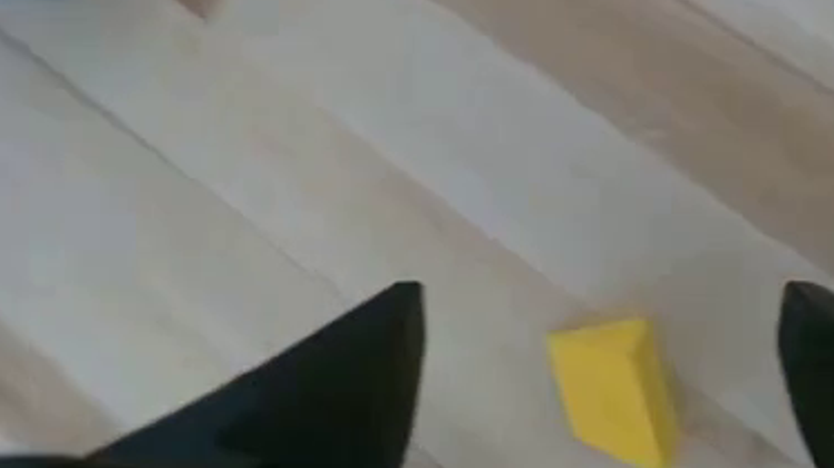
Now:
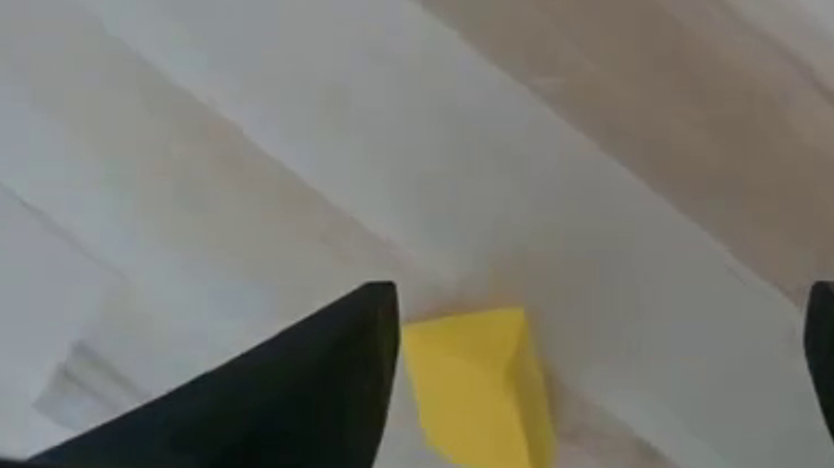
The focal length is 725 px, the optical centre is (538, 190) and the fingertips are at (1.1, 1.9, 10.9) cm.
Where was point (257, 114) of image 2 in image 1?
[438, 174]
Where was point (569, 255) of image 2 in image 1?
[681, 274]
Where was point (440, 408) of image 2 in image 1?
[584, 405]
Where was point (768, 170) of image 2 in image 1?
out of view
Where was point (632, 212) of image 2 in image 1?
[730, 237]
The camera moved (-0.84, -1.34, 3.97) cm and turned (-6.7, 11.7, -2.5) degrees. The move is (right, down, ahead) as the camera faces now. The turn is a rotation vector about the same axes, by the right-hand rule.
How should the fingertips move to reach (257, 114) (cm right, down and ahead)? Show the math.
Match in image 1: (438, 174)
Lens distortion: small
Without the rotation = (438, 174) rotated by (6.7, -11.7, 2.5) degrees = (281, 77)
Disparity in y = 77 - 114 = -37 px
Pixels from centre = 77 - 190 = -113 px
Depth = (focal length * move down - pixels from centre * move ahead) / disparity = (725 * (-1.34) - (-113) * 3.97) / (-37) = (-971.5 - (-448.61)) / (-37) = -522.89 / (-37) = 14.1 cm
Right of the camera = (x - centre x) * depth / focal length = (257 - 538) * 14.1 / 725 = -5.5 cm
Down from the camera = (y - centre y) * depth / focal length = (114 - 190) * 14.1 / 725 = -1.5 cm
From the fingertips = (right, down, depth) - fingertips = (-5.5, -1.5, 14.1) - (1.1, 1.9, 10.9) = (-6.6, -3.4, 3.2) cm
Between the fingers? no
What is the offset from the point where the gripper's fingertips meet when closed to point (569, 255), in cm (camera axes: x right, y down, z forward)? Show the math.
Match in image 1: (681, 274)
Lens distortion: small
Without the rotation = (681, 274) rotated by (6.7, -11.7, 2.5) degrees = (529, 191)
Disparity in y = 191 - 255 = -64 px
Pixels from centre = 191 - 190 = 1 px
Depth = (focal length * move down - pixels from centre * move ahead) / disparity = (725 * (-1.34) - 1 * 3.97) / (-64) = (-971.5 - 3.97) / (-64) = -975.47 / (-64) = 15.2 cm
Right of the camera = (x - centre x) * depth / focal length = (569 - 538) * 15.2 / 725 = 0.6 cm
Down from the camera = (y - centre y) * depth / focal length = (255 - 190) * 15.2 / 725 = 1.4 cm
From the fingertips = (right, down, depth) - fingertips = (0.6, 1.4, 15.2) - (1.1, 1.9, 10.9) = (-0.5, -0.5, 4.3) cm
Between the fingers? no
